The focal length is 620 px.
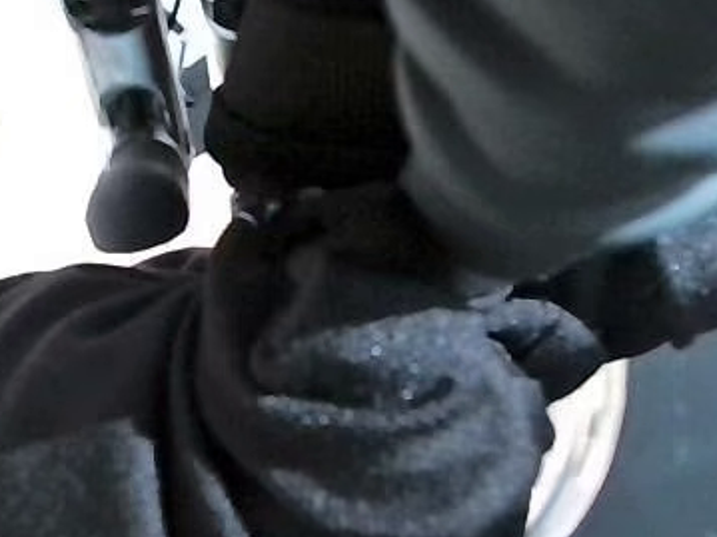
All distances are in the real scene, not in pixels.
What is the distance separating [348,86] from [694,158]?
0.04 m

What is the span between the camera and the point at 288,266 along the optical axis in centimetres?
7.9

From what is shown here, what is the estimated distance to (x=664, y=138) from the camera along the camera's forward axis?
0.194ft

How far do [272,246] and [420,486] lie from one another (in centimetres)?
3.5

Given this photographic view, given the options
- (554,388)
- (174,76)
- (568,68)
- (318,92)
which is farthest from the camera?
(174,76)

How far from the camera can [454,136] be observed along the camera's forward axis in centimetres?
6.8

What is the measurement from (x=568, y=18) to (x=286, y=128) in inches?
1.63

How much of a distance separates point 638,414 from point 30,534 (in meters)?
0.28

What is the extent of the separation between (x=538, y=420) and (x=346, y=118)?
4.5 cm

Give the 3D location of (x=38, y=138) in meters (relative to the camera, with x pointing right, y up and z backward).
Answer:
(-0.146, 0.060, -0.276)

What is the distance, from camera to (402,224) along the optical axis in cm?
8.0

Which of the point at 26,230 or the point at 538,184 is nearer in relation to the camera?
the point at 538,184

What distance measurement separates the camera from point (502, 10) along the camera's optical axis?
5.6 cm

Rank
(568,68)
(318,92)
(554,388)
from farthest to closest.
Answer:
(554,388) > (318,92) > (568,68)

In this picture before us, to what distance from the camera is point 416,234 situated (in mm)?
80

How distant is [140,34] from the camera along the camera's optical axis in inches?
4.50

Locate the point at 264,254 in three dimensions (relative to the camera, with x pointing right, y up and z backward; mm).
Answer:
(-12, 2, -81)

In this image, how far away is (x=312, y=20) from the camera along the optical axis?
75mm

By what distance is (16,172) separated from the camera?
277 millimetres

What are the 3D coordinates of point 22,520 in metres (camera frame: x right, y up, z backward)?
(-0.039, -0.029, -0.067)

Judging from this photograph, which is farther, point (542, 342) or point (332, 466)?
point (542, 342)

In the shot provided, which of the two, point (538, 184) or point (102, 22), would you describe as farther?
point (102, 22)
